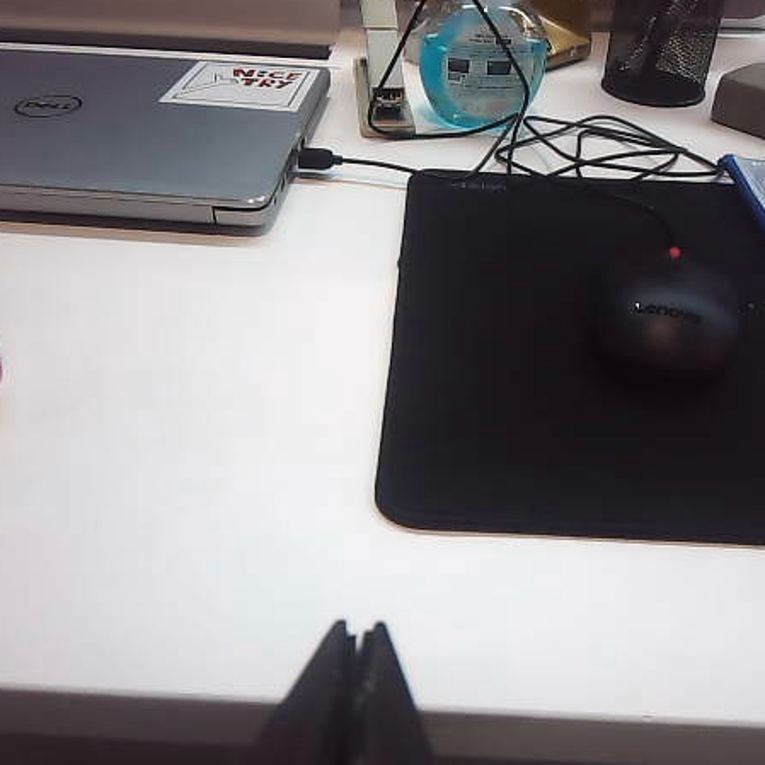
Q: Could you tell me how far to the left or right the mouse is from the fingers? Give it in centimetres. Just the number. Use signs: + is right.
A: 9.9
Q: Looking at this photo, what's the depth of the mouse? Give it in centimetres. Just the number.
A: 31.9
